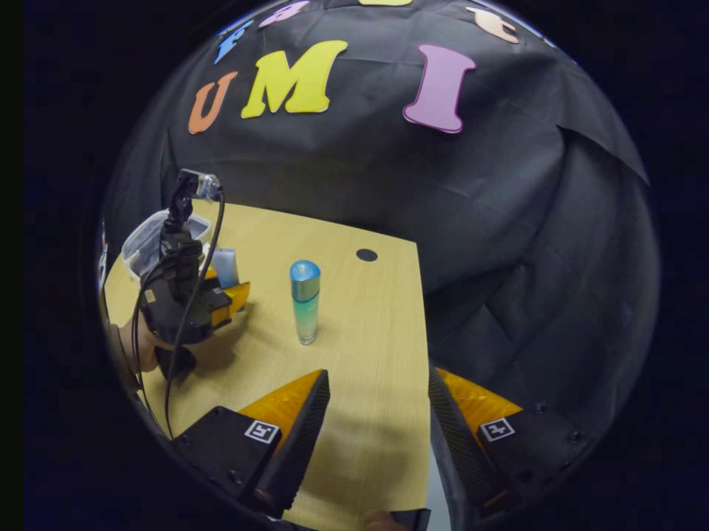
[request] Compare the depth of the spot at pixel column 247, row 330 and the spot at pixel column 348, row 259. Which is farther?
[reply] It would be the spot at pixel column 348, row 259.
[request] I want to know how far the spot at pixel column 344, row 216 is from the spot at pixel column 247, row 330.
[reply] Just about 500 mm.
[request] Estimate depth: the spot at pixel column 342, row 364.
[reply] I'd say 349 mm.
